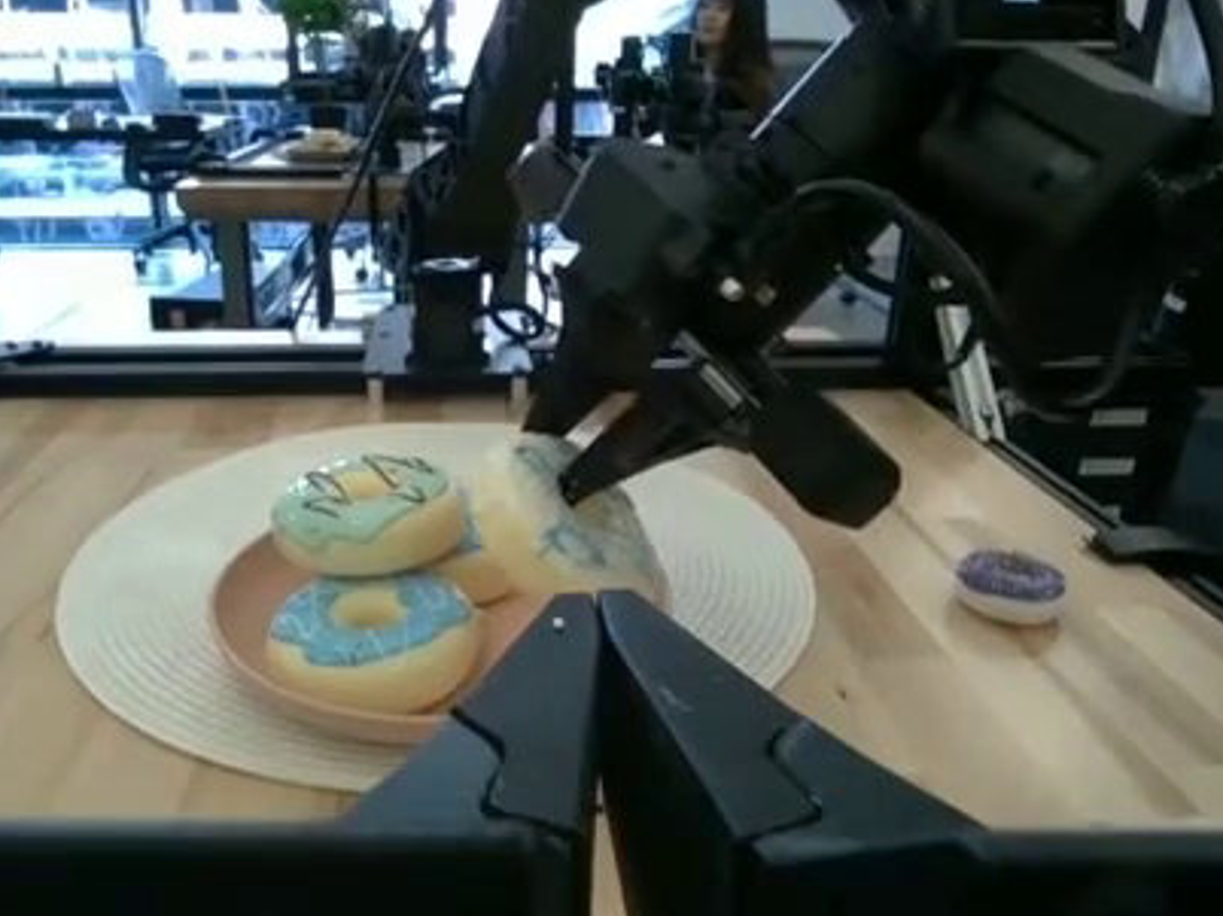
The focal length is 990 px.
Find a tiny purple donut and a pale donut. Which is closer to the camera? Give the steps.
Tiny purple donut: at (1008, 576), depth: about 46.1 cm
Pale donut: at (372, 640), depth: about 36.8 cm
Comparison: 36.8 < 46.1
Closer to the camera: pale donut
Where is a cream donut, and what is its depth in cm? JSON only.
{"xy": [366, 521], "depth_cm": 40.0}
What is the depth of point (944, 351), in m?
0.751
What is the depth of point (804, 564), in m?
0.502
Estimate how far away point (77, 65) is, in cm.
389.7
